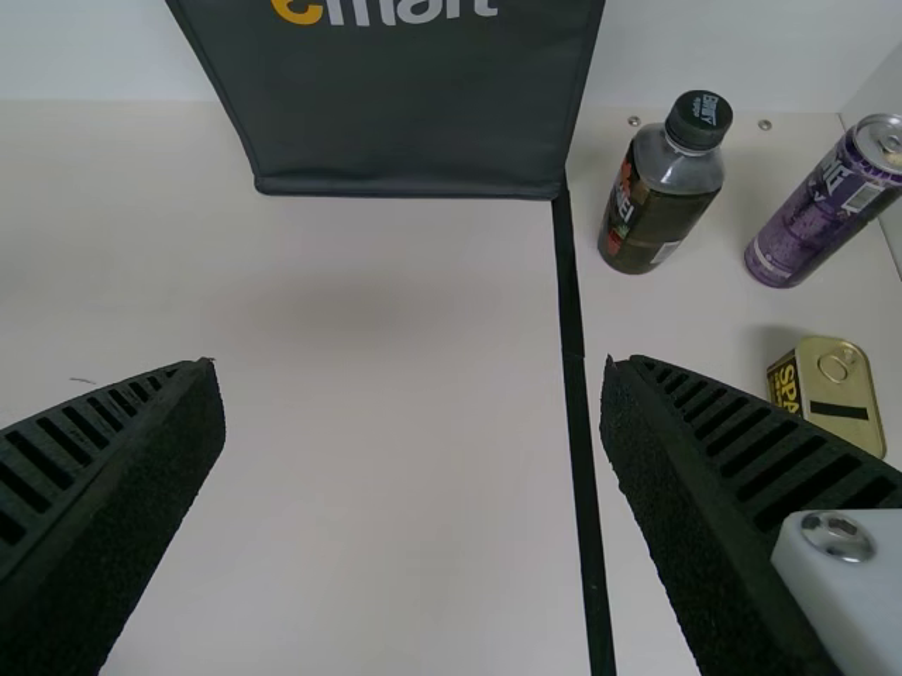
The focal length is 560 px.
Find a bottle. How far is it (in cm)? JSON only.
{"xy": [668, 182], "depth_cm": 39.7}
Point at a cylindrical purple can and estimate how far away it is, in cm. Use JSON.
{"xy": [856, 182], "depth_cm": 38.3}
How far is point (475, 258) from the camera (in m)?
0.52
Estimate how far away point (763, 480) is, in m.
0.08
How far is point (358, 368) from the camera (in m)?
0.47
